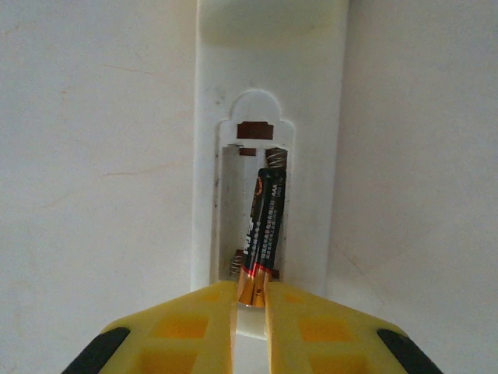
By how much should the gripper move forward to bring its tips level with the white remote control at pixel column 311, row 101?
1in
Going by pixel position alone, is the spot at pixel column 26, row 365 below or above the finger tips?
below
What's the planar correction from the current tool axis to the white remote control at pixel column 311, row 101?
right 1in, up 2in
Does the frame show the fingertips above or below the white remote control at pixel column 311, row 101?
below
